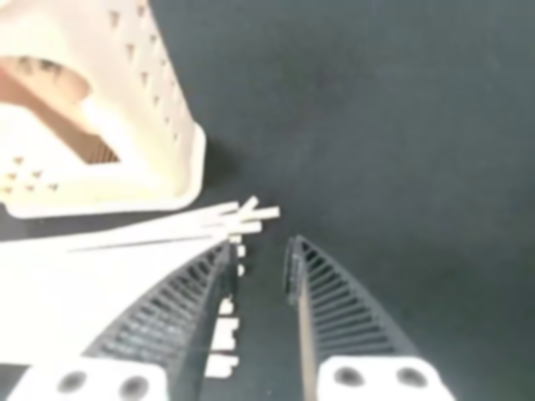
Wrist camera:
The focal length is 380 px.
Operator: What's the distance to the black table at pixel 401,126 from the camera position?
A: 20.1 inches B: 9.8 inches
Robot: B
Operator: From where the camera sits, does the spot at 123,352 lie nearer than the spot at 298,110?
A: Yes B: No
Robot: A
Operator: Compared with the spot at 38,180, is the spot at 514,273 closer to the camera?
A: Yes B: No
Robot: A
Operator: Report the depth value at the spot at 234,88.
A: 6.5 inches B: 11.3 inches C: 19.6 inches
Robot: B
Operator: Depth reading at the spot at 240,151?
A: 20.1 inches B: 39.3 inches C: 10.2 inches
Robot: C
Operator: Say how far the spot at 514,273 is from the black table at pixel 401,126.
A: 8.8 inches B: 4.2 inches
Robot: B
